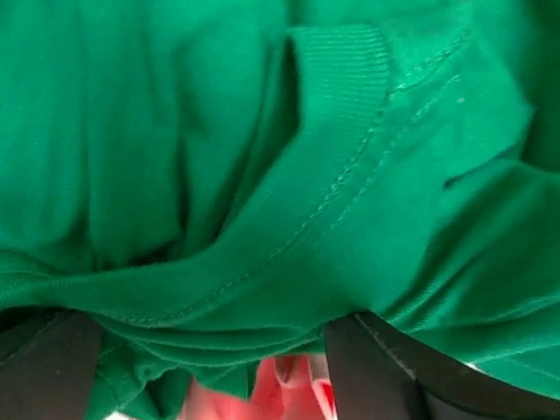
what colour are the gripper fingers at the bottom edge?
they're black or very dark.
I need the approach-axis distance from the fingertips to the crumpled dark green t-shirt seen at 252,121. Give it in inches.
0.5 inches
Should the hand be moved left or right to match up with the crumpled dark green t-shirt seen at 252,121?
Right
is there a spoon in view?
no, there's no spoon in view.
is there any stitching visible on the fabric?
yes, there is
